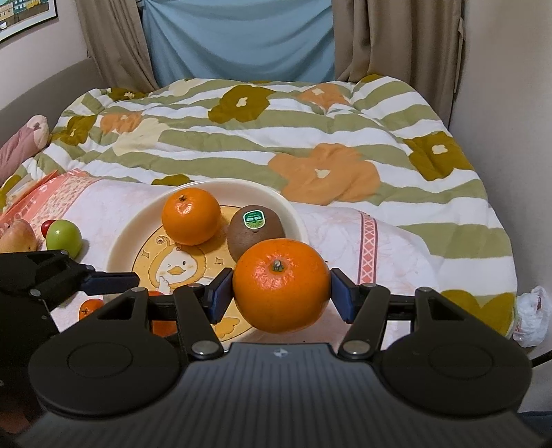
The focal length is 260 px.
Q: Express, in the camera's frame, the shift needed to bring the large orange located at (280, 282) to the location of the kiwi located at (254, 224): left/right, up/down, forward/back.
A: left 0.9 inches, then up 0.9 inches, then forward 4.2 inches
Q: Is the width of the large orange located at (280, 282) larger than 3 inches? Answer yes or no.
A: no
